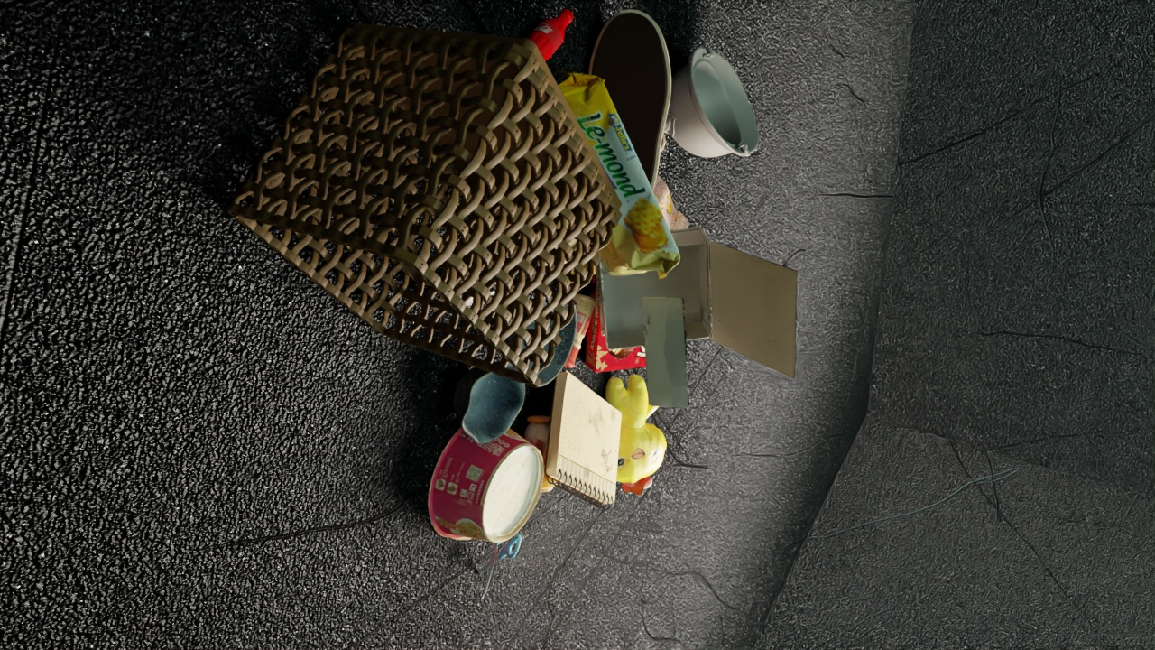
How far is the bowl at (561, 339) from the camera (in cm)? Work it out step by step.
Opposite edges: (505, 368), (575, 302)
Real size across the line of sight ~ 13.2 cm
Apparent size = sqrt((575 - 505)**2 + (368 - 302)**2) = 96 px
Focal length ~ 830 px
Distance = focal length * real size / apparent size = 830 * 13.2 / 96 = 114.1 cm
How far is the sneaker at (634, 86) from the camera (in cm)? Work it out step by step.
Opposite edges: (629, 9), (652, 183)
Real size across the line of sight ~ 25.2 cm
Apparent size = sqrt((652 - 629)**2 + (183 - 9)**2) = 176 px
Distance = focal length * real size / apparent size = 830 * 25.2 / 176 = 118.8 cm
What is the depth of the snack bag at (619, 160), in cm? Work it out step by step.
Opposite edges: (571, 74), (647, 272)
Real size across the line of sight ~ 24.3 cm
Apparent size = sqrt((647 - 571)**2 + (272 - 74)**2) = 212 px
Distance = focal length * real size / apparent size = 830 * 24.3 / 212 = 95.1 cm
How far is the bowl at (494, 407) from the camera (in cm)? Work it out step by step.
Opposite edges: (478, 370), (478, 444)
Real size across the line of sight ~ 9.4 cm
Apparent size = 444 - 370 = 74 px
Distance = focal length * real size / apparent size = 830 * 9.4 / 74 = 105.4 cm
